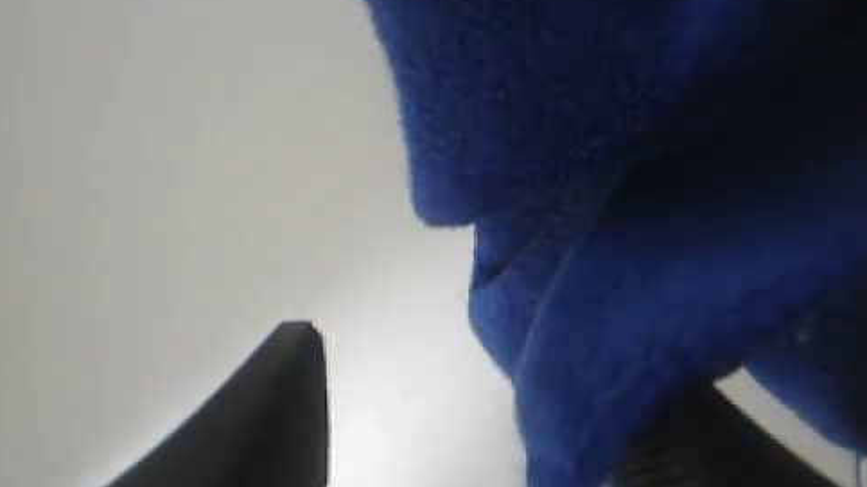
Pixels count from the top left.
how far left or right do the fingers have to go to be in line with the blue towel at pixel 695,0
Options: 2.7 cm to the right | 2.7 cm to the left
2.7 cm to the right
